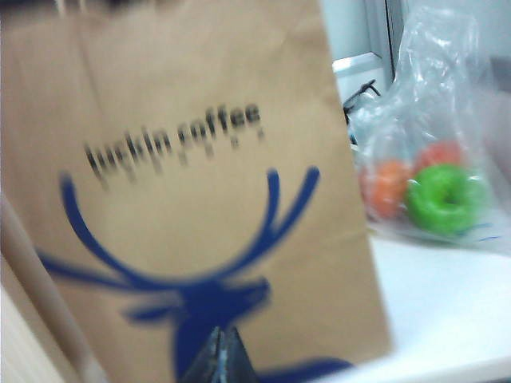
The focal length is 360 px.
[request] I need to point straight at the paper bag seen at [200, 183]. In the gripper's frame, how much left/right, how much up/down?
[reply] 3.1 centimetres left, 3.4 centimetres down
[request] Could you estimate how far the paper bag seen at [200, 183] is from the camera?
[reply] 22.9 centimetres
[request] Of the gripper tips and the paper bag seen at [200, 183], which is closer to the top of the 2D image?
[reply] the paper bag seen at [200, 183]
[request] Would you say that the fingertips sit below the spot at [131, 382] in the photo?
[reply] no
